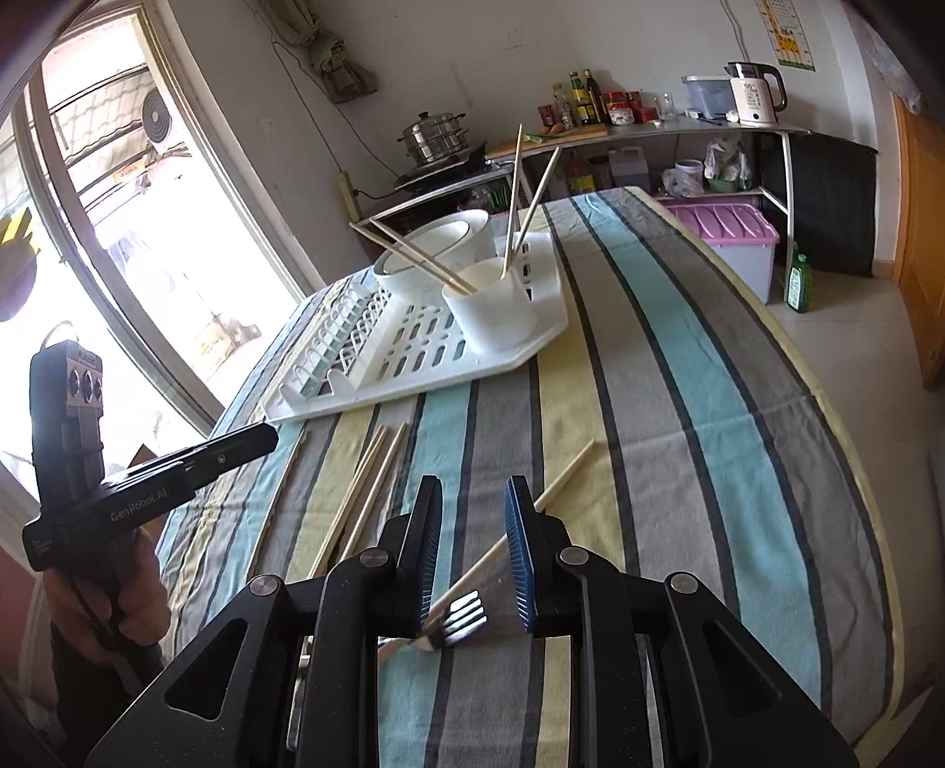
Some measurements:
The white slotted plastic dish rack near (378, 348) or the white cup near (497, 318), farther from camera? the white slotted plastic dish rack
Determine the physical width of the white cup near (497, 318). about 2.5 in
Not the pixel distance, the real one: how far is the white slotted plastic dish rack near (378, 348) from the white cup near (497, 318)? about 7.0 in
